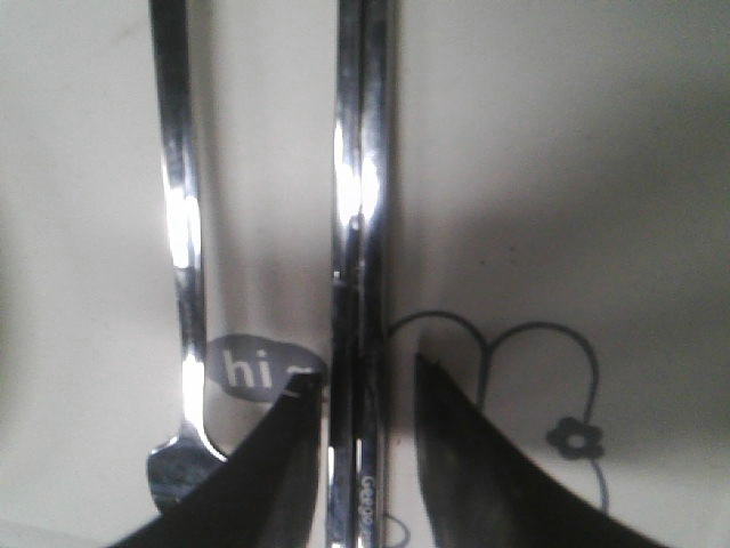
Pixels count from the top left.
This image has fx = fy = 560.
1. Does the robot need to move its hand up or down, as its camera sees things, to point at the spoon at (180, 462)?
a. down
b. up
a.
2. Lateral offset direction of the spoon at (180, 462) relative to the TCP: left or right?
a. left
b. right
a.
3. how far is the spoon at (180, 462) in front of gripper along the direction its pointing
0.009 m
